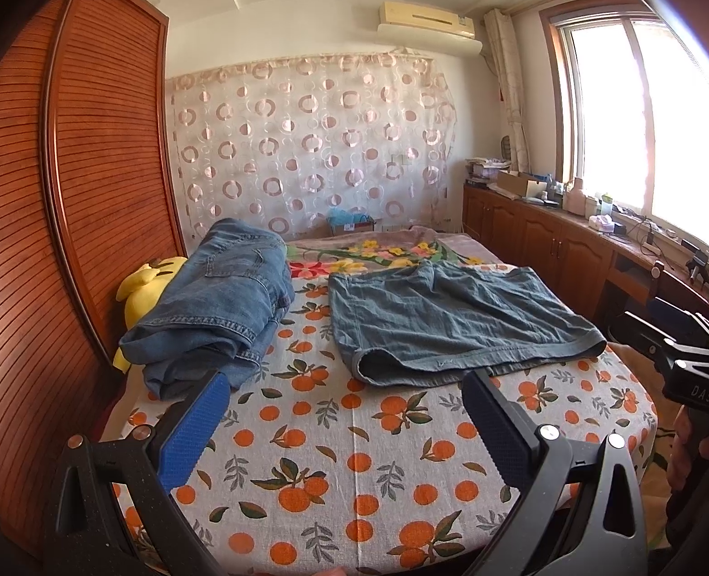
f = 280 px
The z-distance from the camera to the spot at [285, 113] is 174 centimeters.
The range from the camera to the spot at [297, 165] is 195 centimeters.
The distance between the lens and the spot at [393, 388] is 29 centimeters.
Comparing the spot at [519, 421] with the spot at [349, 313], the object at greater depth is the spot at [349, 313].
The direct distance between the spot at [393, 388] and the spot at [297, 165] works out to 201 centimeters.
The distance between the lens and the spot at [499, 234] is 183 centimeters.
